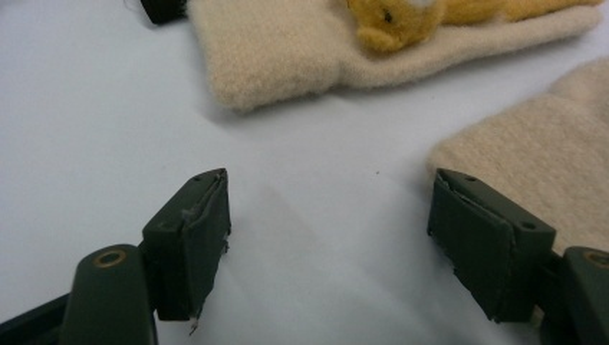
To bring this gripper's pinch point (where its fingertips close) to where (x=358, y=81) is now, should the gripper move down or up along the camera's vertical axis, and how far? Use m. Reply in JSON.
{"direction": "up", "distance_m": 0.046}

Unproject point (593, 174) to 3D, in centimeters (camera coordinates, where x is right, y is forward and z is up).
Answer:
(8.7, 9.3, 0.0)

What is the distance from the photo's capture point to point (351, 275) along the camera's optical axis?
0.10 metres

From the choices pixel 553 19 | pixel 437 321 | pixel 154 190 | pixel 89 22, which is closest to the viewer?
pixel 437 321

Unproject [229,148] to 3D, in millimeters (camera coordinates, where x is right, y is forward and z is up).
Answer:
(-29, 123, 10)

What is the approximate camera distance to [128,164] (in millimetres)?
121

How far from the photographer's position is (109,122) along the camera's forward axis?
0.13m

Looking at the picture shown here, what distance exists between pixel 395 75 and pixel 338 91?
0.03 meters

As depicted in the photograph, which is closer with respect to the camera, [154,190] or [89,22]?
[154,190]

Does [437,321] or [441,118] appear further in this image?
[441,118]

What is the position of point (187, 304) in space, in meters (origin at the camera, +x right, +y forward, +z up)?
(-0.025, 0.066, -0.028)

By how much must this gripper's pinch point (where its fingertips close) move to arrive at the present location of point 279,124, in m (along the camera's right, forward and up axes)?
(-0.019, 0.016, 0.028)

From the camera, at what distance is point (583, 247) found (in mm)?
61

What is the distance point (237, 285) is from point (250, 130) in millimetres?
60

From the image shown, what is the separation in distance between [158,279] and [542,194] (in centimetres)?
10.6

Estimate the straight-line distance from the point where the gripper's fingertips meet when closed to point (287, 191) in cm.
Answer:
1.5

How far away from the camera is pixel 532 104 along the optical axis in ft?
0.35

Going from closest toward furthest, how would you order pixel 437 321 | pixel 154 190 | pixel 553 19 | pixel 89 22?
pixel 437 321, pixel 154 190, pixel 553 19, pixel 89 22

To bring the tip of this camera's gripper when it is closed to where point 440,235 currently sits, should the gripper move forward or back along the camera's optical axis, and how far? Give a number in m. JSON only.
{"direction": "back", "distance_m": 0.026}

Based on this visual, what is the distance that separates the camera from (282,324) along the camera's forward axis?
94 mm

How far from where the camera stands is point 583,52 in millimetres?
148

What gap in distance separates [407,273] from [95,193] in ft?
0.38

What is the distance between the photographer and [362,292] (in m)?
0.10

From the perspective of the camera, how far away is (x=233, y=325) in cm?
9.4

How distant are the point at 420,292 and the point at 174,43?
0.500 feet

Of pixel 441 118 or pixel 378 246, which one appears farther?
pixel 441 118

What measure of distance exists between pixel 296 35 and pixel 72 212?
107mm
